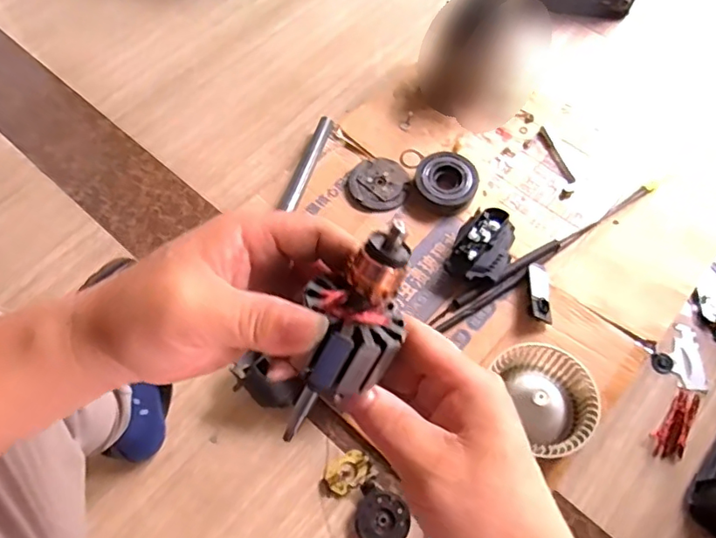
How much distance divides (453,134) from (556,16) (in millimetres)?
387

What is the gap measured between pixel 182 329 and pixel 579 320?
28.68 inches

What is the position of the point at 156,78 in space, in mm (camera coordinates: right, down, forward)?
(-400, -380, 1084)

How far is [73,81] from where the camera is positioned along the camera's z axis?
1.093m

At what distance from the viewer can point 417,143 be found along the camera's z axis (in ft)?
3.217

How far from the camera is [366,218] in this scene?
915mm

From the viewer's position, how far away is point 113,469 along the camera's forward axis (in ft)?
2.482

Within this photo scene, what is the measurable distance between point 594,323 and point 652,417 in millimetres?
150

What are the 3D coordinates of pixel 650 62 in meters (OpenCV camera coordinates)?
(0.591, -0.416, 1.098)

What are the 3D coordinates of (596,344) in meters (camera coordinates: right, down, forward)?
(0.352, 0.111, 0.802)

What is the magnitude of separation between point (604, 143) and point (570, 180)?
11.1 cm

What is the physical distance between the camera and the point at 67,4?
1230 millimetres

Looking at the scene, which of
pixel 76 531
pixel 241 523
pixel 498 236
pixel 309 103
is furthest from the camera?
pixel 309 103

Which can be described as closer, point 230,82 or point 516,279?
point 516,279

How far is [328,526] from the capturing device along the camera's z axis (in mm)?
710

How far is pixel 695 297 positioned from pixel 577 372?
0.270 m

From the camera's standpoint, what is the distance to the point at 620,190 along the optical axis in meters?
0.925

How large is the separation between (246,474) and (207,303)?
59.1 cm

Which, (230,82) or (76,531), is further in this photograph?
(230,82)

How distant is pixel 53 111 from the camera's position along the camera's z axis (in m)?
1.060

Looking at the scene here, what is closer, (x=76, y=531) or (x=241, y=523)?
(x=76, y=531)

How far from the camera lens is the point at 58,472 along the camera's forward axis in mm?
389

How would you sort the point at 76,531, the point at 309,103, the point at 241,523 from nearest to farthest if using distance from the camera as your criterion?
1. the point at 76,531
2. the point at 241,523
3. the point at 309,103
